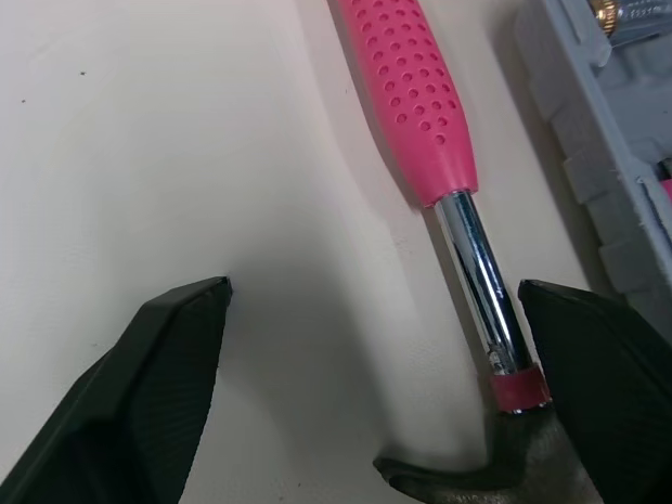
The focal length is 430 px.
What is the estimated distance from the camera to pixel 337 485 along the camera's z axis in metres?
0.093

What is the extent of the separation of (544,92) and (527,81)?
0.021 meters

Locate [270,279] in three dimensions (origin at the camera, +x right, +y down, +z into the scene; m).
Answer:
(-0.015, 0.006, 0.102)

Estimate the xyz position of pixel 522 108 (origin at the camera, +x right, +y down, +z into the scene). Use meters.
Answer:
(0.054, -0.041, 0.122)

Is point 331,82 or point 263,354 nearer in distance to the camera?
point 263,354

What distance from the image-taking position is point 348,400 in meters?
0.098

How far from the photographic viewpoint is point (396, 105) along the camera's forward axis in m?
0.104

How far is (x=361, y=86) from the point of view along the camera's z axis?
119 mm

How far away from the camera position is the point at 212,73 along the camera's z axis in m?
0.113

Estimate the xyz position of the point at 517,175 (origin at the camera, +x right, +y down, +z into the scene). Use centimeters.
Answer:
(5.0, -2.1, 11.6)

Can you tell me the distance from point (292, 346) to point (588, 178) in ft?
0.265

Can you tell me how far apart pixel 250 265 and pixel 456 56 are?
0.085 m

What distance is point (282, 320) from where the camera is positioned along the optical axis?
100mm

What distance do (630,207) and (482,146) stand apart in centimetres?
3.9

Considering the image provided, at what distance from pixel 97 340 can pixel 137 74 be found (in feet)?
0.223

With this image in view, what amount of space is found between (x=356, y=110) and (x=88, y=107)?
0.069 meters

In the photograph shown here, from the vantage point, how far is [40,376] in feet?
0.304

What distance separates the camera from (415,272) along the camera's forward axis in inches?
4.23

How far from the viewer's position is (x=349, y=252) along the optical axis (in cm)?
10.6
